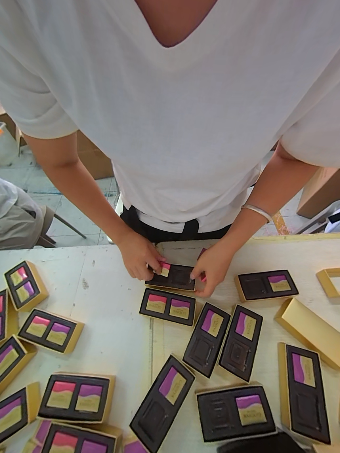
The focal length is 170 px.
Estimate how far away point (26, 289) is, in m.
0.401
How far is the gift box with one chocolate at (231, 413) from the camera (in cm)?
28.1
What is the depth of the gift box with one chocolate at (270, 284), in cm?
38.1
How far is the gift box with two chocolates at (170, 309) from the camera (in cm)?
37.1
